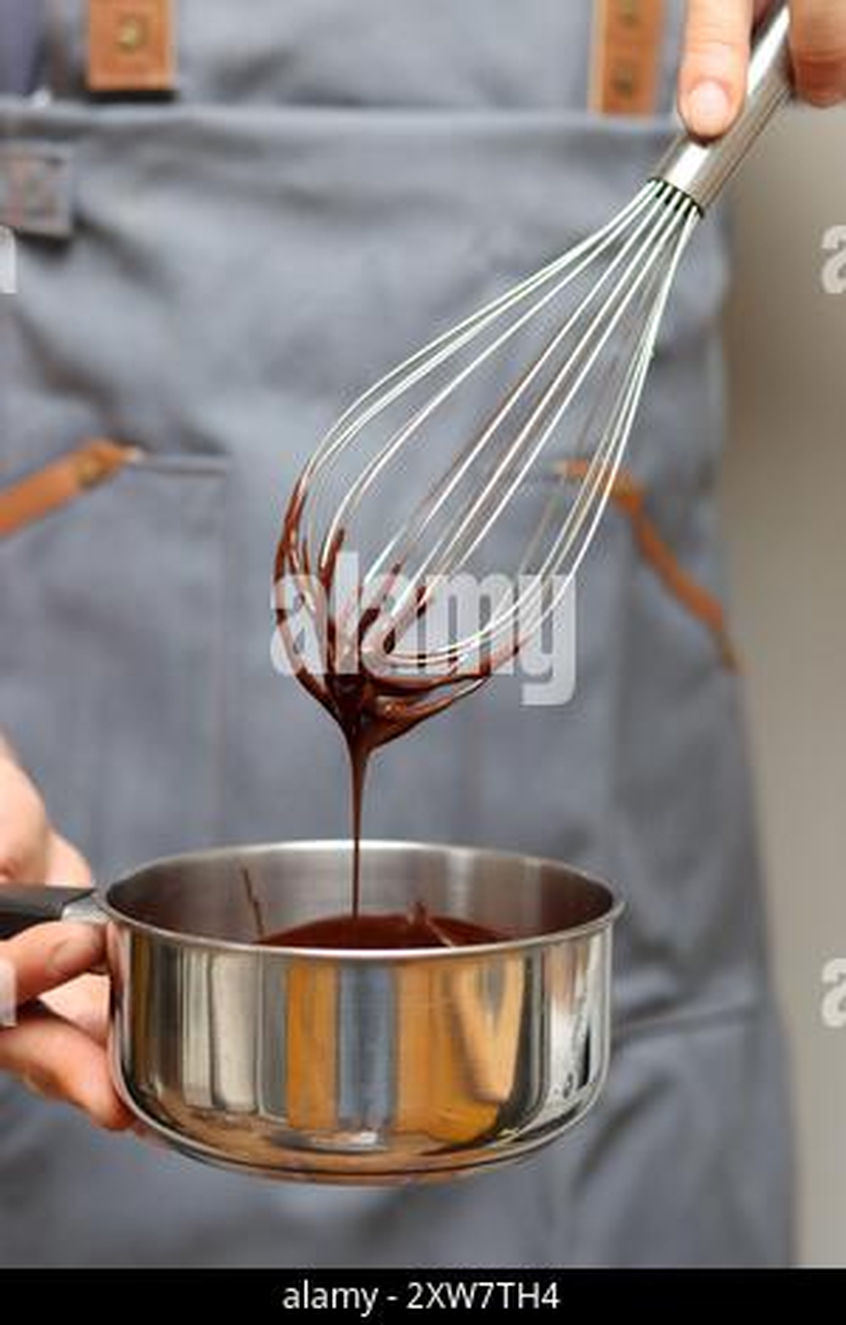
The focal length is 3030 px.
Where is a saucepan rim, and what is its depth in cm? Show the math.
Position in the image: (356, 951)
Endpoints: (97, 900), (621, 906)
Apparent size = sqrt((621 - 97)**2 + (906 - 900)**2) = 524 px
Physical size ~ 16.0 cm
Depth = focal length * physical size / apparent size = 3030 * 16.0 / 524 = 92.5 cm
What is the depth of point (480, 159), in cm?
130.1
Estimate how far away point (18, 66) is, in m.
1.328
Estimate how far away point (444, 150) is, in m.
1.299
